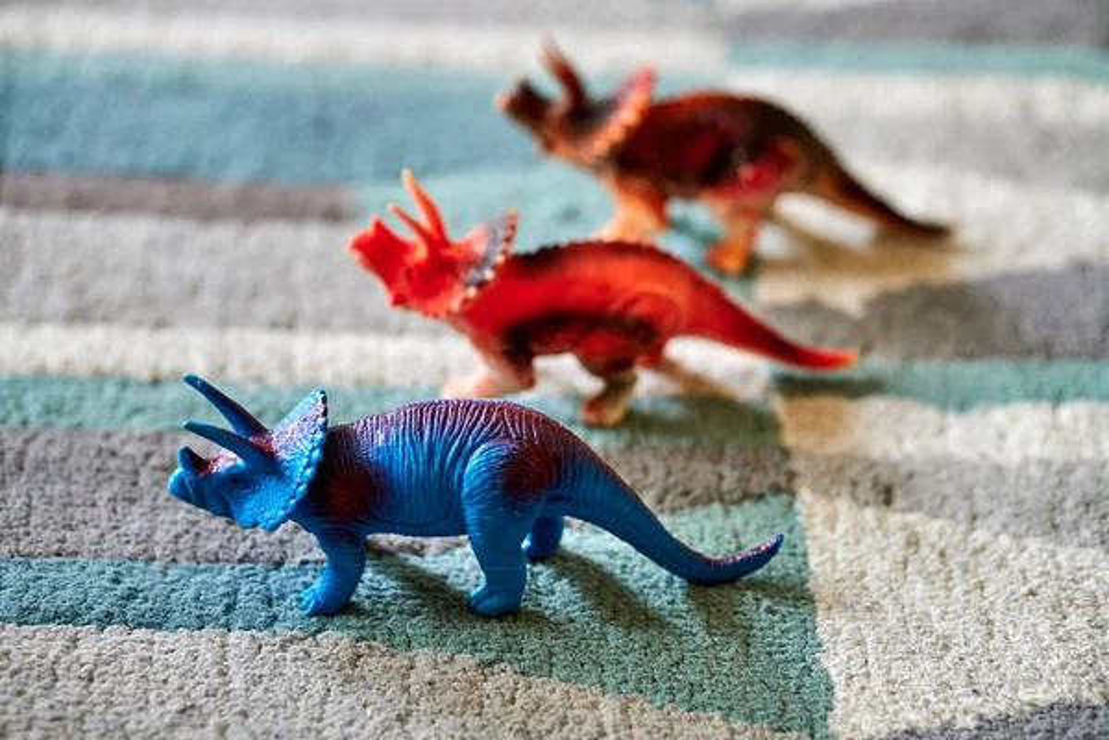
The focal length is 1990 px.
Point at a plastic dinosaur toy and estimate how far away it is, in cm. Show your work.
Pixel: (426, 493)
Endpoints: (182, 459), (780, 537)
Apparent size = sqrt((780 - 182)^2 + (537 - 459)^2) = 603 px
Real size: about 14.7 cm
Distance from the camera = focal length * real size / apparent size = 1990 * 14.7 / 603 = 48.5 cm
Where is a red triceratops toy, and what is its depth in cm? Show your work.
Pixel: (560, 306)
Endpoints: (350, 246), (853, 361)
Apparent size = sqrt((853 - 350)^2 + (361 - 246)^2) = 516 px
Real size: about 14.3 cm
Distance from the camera = focal length * real size / apparent size = 1990 * 14.3 / 516 = 55.1 cm
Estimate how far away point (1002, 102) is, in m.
0.738
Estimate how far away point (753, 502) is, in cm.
55.1
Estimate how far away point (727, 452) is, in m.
0.568
